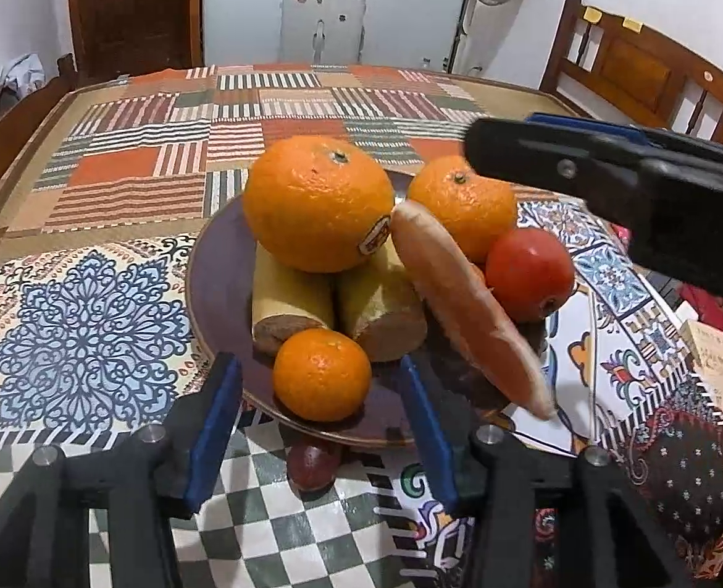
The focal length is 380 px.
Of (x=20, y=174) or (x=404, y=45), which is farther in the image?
(x=404, y=45)

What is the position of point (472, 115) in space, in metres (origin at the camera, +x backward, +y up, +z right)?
(-0.959, 0.493, 0.324)

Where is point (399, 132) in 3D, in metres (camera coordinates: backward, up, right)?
(-0.796, 0.360, 0.092)

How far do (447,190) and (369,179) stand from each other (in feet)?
0.229

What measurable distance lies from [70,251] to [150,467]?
0.220m

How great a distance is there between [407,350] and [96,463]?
5.36 inches

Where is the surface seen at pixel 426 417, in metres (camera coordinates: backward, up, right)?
(-0.093, -0.032, 0.017)

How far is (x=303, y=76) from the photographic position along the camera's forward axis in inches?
38.37

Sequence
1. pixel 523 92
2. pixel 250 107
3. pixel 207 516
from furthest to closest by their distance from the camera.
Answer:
1. pixel 523 92
2. pixel 250 107
3. pixel 207 516

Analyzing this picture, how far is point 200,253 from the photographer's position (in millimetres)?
188

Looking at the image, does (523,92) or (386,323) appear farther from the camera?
(523,92)

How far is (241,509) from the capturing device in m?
0.131

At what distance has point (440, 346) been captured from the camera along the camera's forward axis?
0.616 feet

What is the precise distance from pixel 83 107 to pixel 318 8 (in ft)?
3.478

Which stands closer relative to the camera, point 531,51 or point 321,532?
point 321,532

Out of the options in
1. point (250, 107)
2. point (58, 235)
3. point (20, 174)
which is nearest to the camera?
point (58, 235)

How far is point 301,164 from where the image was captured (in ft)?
0.444

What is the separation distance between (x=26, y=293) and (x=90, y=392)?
9.7cm

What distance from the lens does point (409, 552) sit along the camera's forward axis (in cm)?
12.9

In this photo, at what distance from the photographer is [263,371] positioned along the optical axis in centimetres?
15.7

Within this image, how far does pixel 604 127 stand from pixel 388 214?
95 millimetres

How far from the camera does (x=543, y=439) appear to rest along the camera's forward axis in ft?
0.554

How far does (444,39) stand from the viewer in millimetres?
1837
